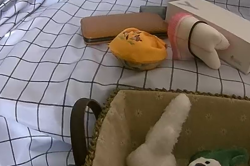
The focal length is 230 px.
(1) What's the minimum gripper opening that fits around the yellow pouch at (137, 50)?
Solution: 2.6 in
